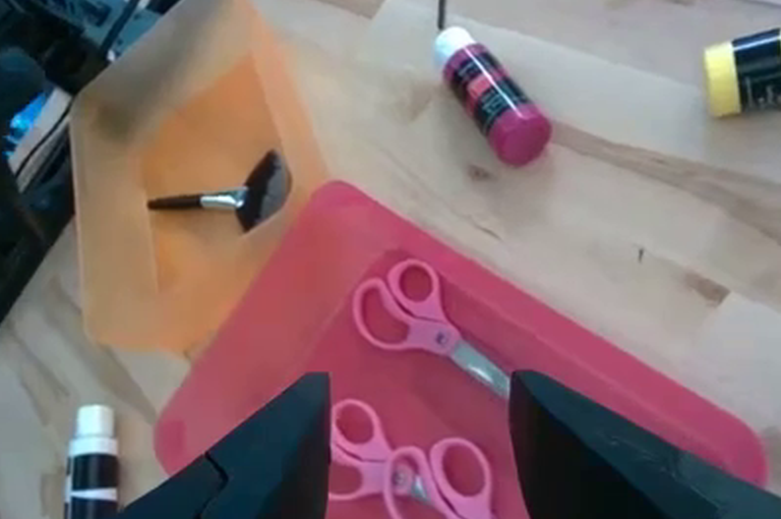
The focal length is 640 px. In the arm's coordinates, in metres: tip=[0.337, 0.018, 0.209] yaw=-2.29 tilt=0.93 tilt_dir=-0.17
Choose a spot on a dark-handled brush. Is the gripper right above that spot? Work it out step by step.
Dark-handled brush: pixel (254, 201)
Going straight down, the gripper lands at: (686, 498)
Error right in the picture: about -0.251 m
Error up in the picture: about 0.218 m
Picture right, in the arm's axes = (cos(yaw), sin(yaw)) = (cos(-2.29), sin(-2.29)) = (-0.659, -0.752)
Picture up, in the arm's axes = (-sin(yaw), cos(yaw)) = (0.752, -0.659)
Move = error right * picture right + error up * picture up = -0.251 * (-0.659, -0.752) + 0.218 * (0.752, -0.659) = (0.329, 0.045) m
New position = tip + move = (0.337, 0.018) + (0.329, 0.045) = (0.666, 0.063) m
Length of the move = sqrt(0.329^2 + 0.045^2) = 0.332 m
Lined up (within 0.02 m)? 0.332 >= 0.02, so no
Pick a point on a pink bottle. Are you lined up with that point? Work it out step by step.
Pink bottle: pixel (508, 116)
Going straight down, the gripper lands at: (686, 498)
Error right in the picture: about -0.050 m
Error up in the picture: about 0.198 m
Picture right, in the arm's axes = (cos(yaw), sin(yaw)) = (cos(-2.29), sin(-2.29)) = (-0.659, -0.752)
Picture up, in the arm's axes = (-sin(yaw), cos(yaw)) = (0.752, -0.659)
Move = error right * picture right + error up * picture up = -0.050 * (-0.659, -0.752) + 0.198 * (0.752, -0.659) = (0.182, -0.093) m
New position = tip + move = (0.337, 0.018) + (0.182, -0.093) = (0.519, -0.075) m
Length of the move = sqrt(0.182^2 + (-0.093)^2) = 0.204 m
Lined up (within 0.02 m)? 0.204 >= 0.02, so no
